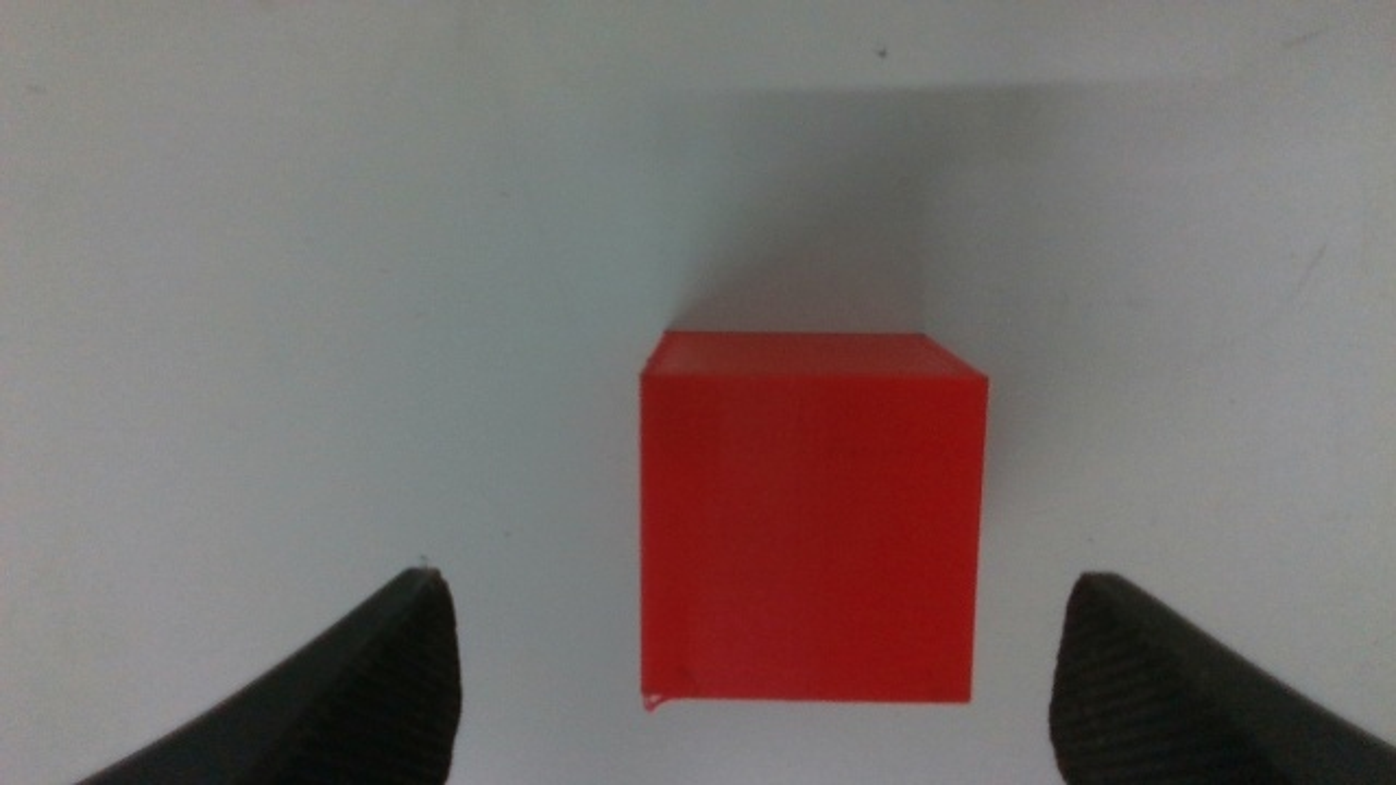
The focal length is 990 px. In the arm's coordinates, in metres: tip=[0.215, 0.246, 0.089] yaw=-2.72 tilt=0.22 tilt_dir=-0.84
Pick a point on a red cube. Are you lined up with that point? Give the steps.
Red cube: at (808, 520)
Spot straight below the gripper: (756, 572)
Error right in the image ≈ 0.008 m
Error up in the image ≈ 0.008 m
Image right, in the arm's axes = (cos(yaw), sin(yaw)) = (cos(-2.72), sin(-2.72)) = (-0.912, -0.409)
Image up, in the arm's axes = (-sin(yaw), cos(yaw)) = (0.409, -0.912)
Move = error right · image right + error up · image up = 0.008 · (-0.912, -0.409) + 0.008 · (0.409, -0.912) = (-0.004, -0.011) m
Goal = tip + move = (0.215, 0.246) + (-0.004, -0.011) = (0.211, 0.235) m
Distance to move = √((-0.004)² + (-0.011)²) = 0.012 m
Lined up (within 0.02 m)? 0.012 < 0.02, so yes
